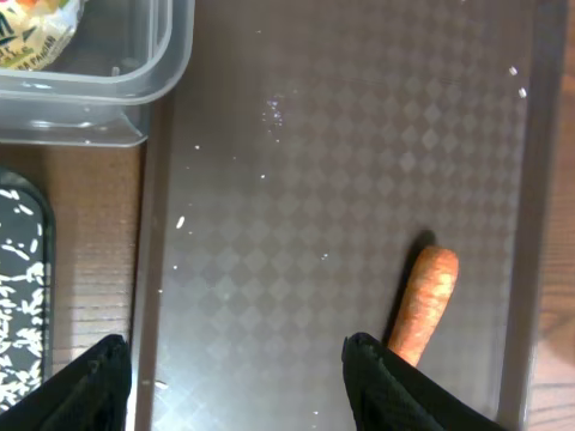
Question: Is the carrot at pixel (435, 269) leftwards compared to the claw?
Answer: no

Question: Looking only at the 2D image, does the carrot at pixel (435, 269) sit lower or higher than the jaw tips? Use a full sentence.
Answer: The carrot at pixel (435, 269) is higher in the 2D image.

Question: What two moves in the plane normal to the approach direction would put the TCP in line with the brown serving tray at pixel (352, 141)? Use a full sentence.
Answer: Lining the jaws up with the brown serving tray requires a translation of 77 mm to the right and 4 mm up.

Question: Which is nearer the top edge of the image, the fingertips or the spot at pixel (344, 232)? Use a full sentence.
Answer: The spot at pixel (344, 232) is nearer the top of the image than the fingertips.

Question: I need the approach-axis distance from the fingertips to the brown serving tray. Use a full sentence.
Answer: The approach depth from the fingertips to the brown serving tray is about 177 mm.

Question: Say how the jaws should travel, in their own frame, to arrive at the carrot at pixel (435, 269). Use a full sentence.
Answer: The gripper should go 131 mm to the right, 69 mm down and 139 mm forward.

